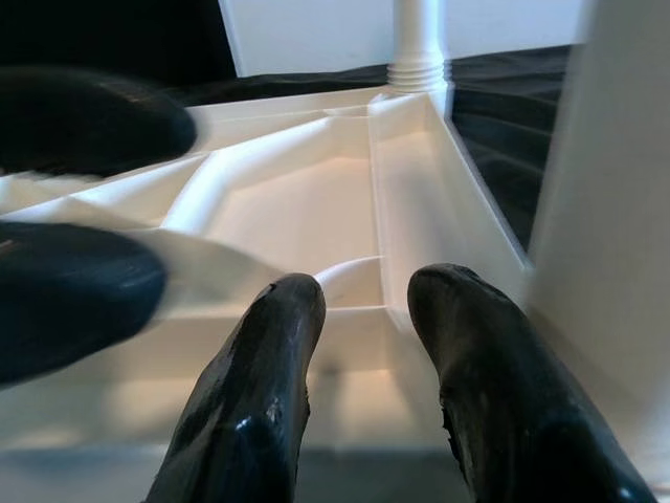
Q1. Which is nearer to the camera, would you say: point x=32, y=140 or point x=70, y=285?
A1. Point x=70, y=285, it seems.

Q2. Point x=79, y=287 — depth? Use mm.
A2. 67 millimeters or so.

Q3. Find the depth of point x=397, y=87. Use mm.
A3. It's 312 millimeters away.

Q4. Depth reading at point x=393, y=390? Use mm.
A4. Estimated at 124 millimeters.

Q5. Which of the two, point x=29, y=131 or point x=475, y=326, is further from the camera?
A5. Point x=29, y=131 is further.

